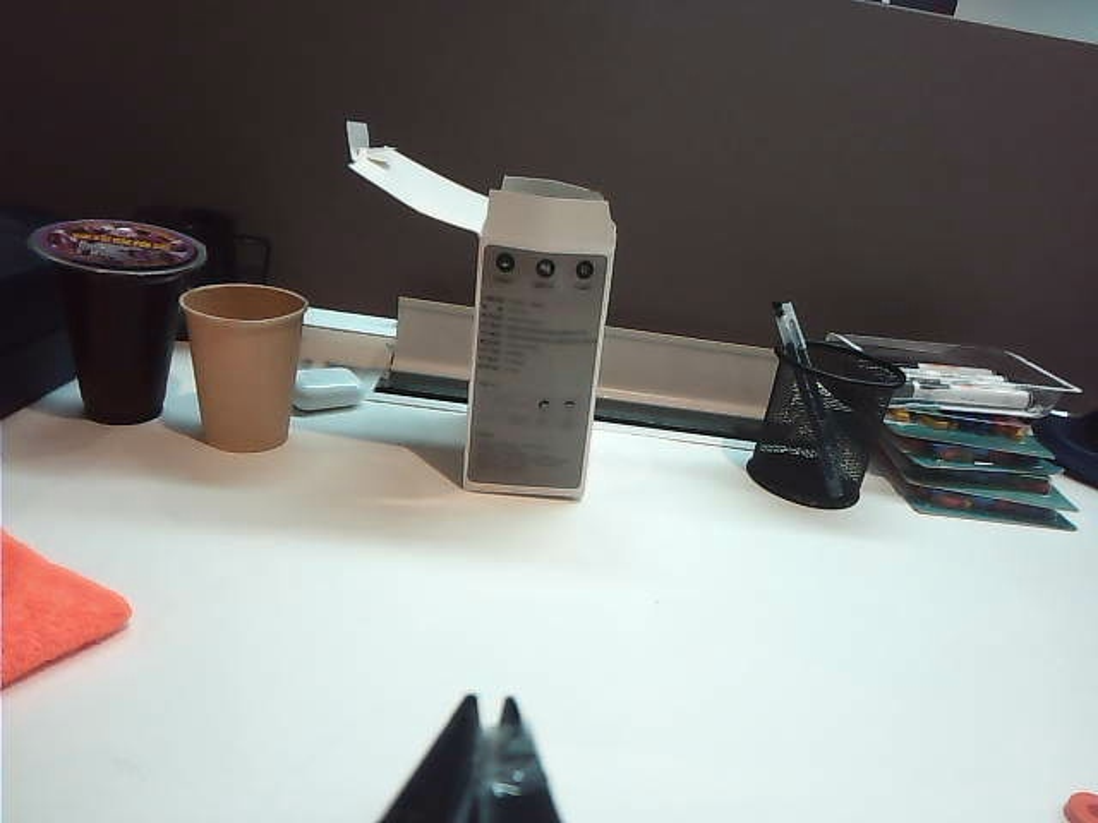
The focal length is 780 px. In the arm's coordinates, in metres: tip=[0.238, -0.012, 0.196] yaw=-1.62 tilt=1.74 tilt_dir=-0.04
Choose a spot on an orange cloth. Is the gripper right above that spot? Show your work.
Orange cloth: pixel (43, 604)
Going straight down, the gripper lands: below the picture
Gap right in the picture: about -0.204 m
Gap up in the picture: about 0.217 m
Picture right, in the arm's axes = (cos(yaw), sin(yaw)) = (cos(-1.62), sin(-1.62)) = (-0.049, -0.999)
Picture up, in the arm's axes = (-sin(yaw), cos(yaw)) = (0.999, -0.049)
Move = gap right * picture right + gap up * picture up = -0.204 * (-0.049, -0.999) + 0.217 * (0.999, -0.049) = (0.227, 0.193) m
New position = tip + move = (0.238, -0.012) + (0.227, 0.193) = (0.465, 0.181) m
Distance to move = sqrt(0.227^2 + 0.193^2) = 0.298 m
Lined up (within 0.02 m)? 0.298 >= 0.02, so no
